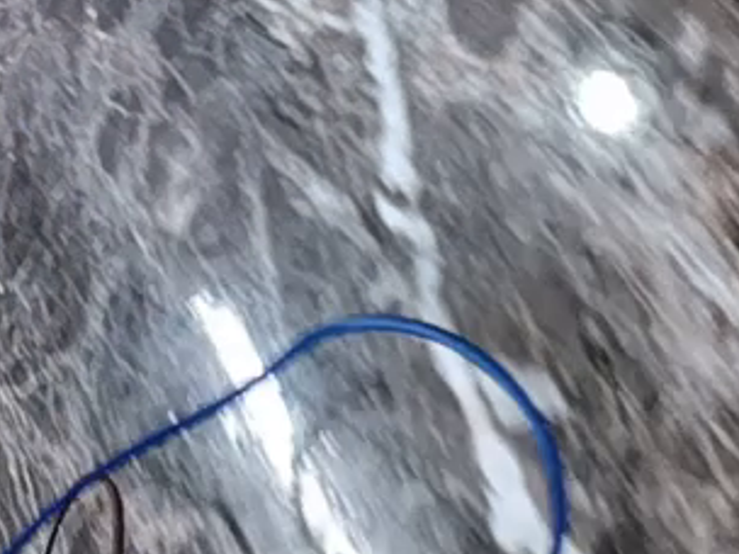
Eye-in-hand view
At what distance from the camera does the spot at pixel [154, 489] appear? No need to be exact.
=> 14 cm
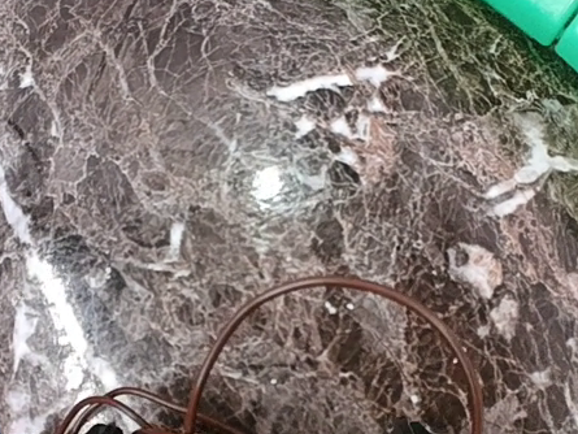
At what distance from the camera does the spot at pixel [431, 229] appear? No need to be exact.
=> 12 cm
